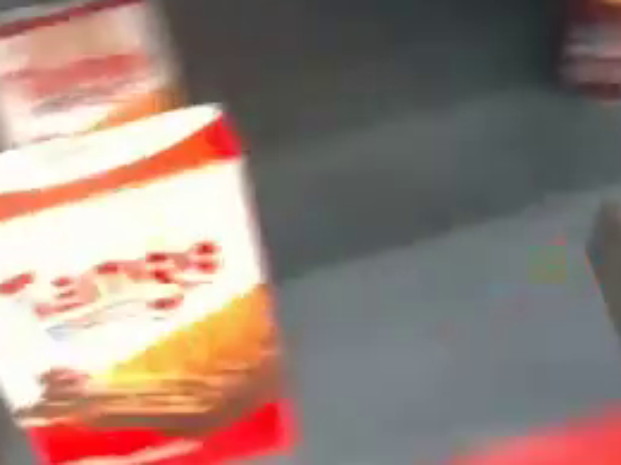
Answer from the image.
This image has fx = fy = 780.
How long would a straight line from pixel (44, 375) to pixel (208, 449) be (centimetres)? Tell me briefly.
Roughly 7.3 centimeters.
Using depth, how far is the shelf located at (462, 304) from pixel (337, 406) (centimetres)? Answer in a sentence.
It's about 8.3 centimeters.
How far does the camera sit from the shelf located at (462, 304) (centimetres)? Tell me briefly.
About 36.4 centimeters.
